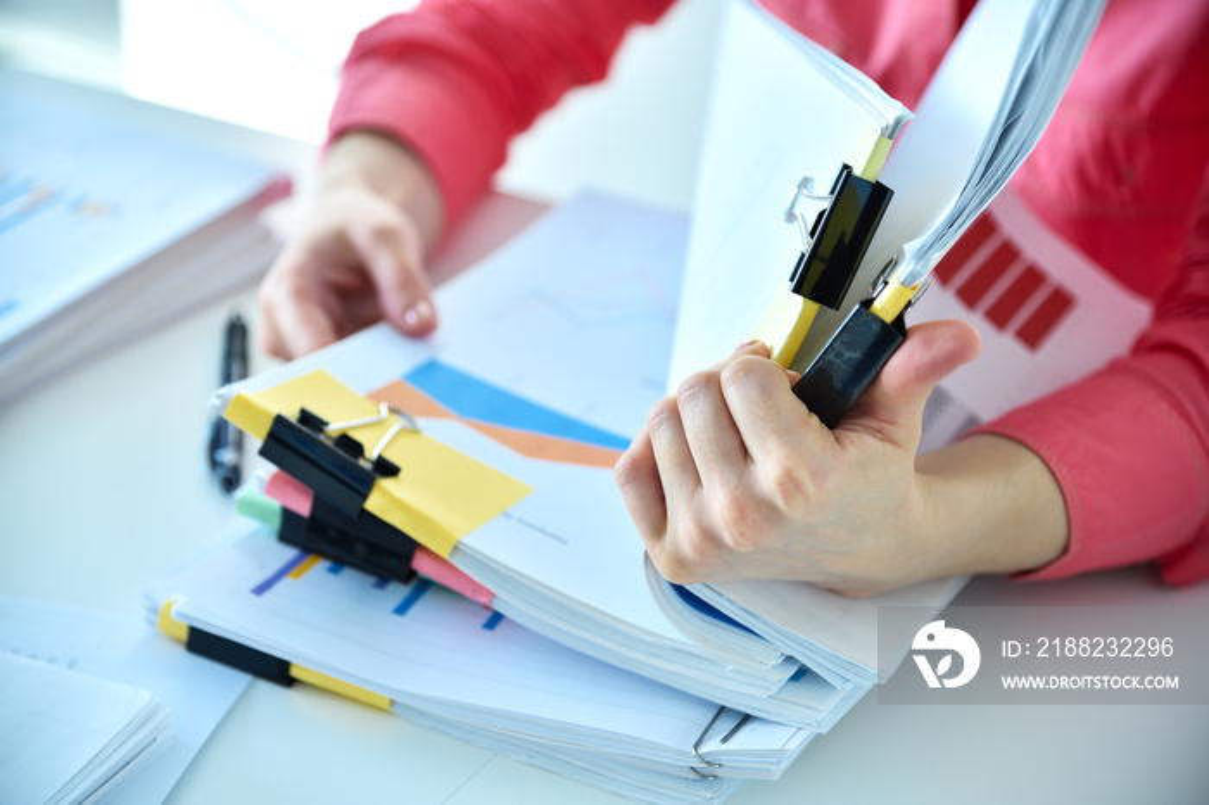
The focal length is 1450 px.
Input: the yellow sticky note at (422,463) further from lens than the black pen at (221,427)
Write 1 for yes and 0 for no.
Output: 0
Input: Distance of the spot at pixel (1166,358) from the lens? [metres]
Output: Roughly 0.625 metres from the viewpoint.
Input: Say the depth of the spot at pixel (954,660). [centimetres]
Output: I'd estimate 57.3 centimetres.
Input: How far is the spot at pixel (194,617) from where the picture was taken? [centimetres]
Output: About 52.7 centimetres from the camera.
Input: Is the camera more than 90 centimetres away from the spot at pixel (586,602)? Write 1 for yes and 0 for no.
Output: 0
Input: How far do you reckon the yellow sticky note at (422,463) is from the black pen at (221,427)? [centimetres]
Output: They're about 13.8 centimetres apart.
